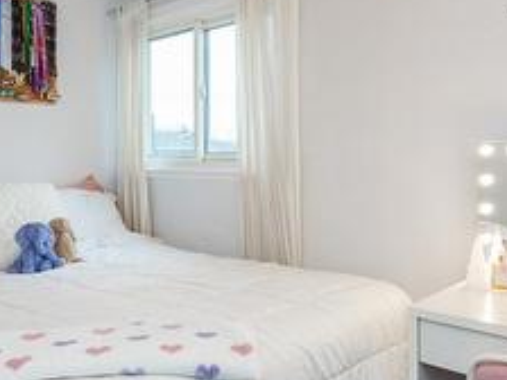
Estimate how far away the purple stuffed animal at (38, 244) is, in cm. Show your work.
Endpoints: (9, 263), (63, 263)
Real size ≈ 24.5 cm
Size in the image = 63 − 9 = 54 px
Focal length ≈ 520 px
Depth = focal length × real size ÷ size in the image = 520 × 24.5 ÷ 54 = 235.9 cm
